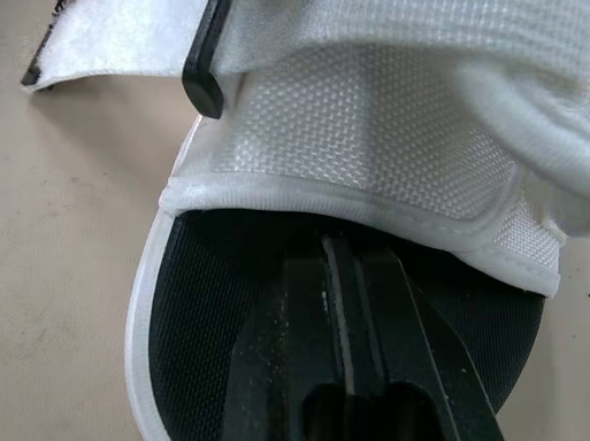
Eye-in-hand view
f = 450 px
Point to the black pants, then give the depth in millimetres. not in frame
